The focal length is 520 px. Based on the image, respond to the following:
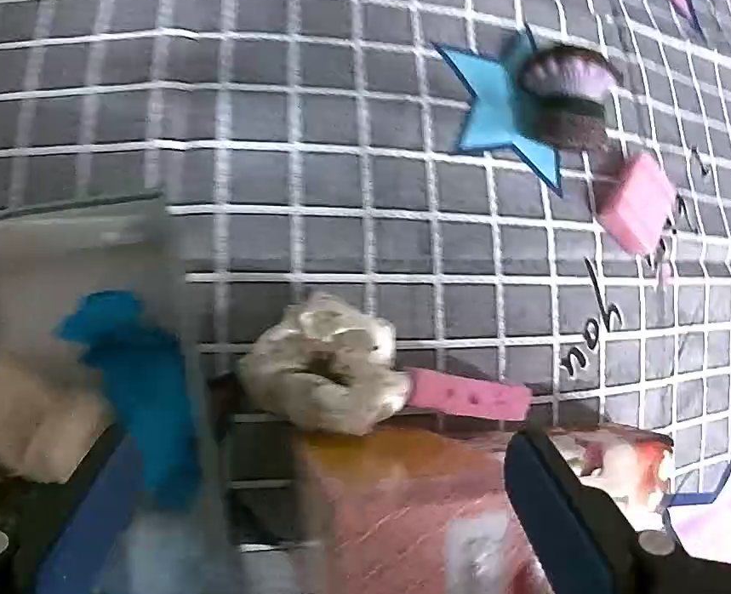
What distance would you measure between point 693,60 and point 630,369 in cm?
31.5

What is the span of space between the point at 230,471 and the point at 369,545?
153mm

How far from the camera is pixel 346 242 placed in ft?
0.984

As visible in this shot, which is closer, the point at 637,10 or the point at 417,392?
the point at 417,392

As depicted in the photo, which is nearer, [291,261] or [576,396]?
[291,261]

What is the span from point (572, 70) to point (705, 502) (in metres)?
0.375

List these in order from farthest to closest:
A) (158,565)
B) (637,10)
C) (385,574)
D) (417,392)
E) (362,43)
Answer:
(637,10), (362,43), (417,392), (158,565), (385,574)

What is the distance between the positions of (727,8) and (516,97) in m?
0.390

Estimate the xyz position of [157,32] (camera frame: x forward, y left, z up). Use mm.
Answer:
(277, 127, 165)

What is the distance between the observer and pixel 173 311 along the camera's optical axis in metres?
0.259

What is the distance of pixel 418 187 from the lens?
31.5 centimetres

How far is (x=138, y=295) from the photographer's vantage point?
10.01 inches

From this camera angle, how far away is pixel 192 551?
232 millimetres

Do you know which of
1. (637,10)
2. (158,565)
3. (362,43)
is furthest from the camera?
(637,10)

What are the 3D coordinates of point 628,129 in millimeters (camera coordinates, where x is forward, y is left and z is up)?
(367, -213, 132)

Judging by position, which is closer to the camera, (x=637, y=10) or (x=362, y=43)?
(x=362, y=43)

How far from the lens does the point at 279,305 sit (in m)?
0.287

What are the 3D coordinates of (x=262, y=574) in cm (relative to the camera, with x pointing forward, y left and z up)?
(27.1, 5.8, -16.2)

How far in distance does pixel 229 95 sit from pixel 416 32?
136mm

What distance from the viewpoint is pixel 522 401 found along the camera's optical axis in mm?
293

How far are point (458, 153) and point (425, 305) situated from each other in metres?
0.101

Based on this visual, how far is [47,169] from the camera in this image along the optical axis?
0.838 feet

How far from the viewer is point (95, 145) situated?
26.4 cm
